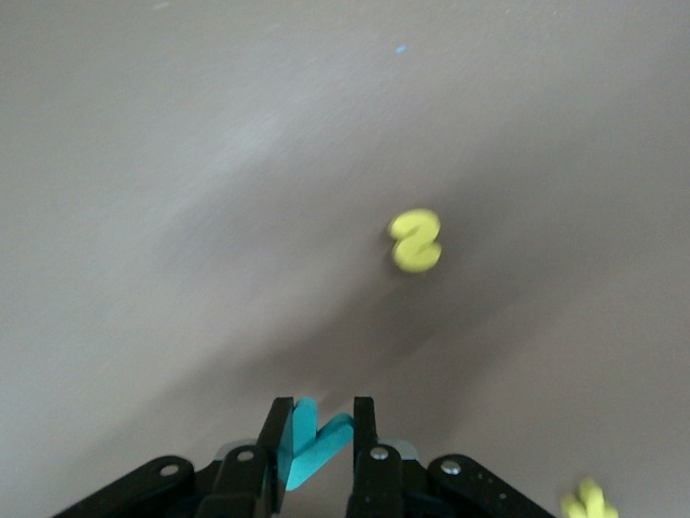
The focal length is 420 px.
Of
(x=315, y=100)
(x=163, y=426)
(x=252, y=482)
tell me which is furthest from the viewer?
(x=163, y=426)

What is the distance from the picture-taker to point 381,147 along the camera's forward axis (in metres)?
0.181

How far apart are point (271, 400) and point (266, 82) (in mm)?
143

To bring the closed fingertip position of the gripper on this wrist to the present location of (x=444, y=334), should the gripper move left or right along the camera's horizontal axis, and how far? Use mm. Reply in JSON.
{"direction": "right", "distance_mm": 56}

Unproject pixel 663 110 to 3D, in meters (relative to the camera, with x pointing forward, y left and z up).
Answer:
(0.186, -0.141, 0.069)

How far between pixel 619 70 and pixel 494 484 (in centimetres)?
18.0

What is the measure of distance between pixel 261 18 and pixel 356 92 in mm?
48

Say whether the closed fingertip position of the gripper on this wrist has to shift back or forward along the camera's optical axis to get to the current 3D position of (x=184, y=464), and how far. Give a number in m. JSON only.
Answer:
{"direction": "back", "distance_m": 0.052}

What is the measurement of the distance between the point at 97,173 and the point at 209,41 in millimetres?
72

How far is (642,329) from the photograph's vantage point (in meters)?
0.205

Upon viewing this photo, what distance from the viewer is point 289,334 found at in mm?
193

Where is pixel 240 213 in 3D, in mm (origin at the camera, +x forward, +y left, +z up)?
(181, 47, 22)

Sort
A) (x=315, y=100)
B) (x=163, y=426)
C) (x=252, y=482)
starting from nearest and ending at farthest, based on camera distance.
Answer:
1. (x=252, y=482)
2. (x=315, y=100)
3. (x=163, y=426)

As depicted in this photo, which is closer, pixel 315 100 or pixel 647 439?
pixel 315 100

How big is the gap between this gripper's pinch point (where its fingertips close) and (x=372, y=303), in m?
0.057

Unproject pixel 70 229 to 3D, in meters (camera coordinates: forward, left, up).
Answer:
(0.178, 0.119, 0.015)

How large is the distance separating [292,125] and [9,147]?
4.59 inches

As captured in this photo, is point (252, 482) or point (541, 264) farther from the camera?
point (541, 264)

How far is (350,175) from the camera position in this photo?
7.16 inches

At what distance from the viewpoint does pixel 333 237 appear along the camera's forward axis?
186mm

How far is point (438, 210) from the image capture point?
18.7 cm

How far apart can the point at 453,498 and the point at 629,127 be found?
0.177 m

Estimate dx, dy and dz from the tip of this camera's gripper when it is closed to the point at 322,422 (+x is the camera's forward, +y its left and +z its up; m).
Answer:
(0.037, 0.002, -0.014)

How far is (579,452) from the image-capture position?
0.214 m

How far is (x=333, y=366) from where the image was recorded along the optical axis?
19.7 cm

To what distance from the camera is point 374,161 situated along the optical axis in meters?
0.181
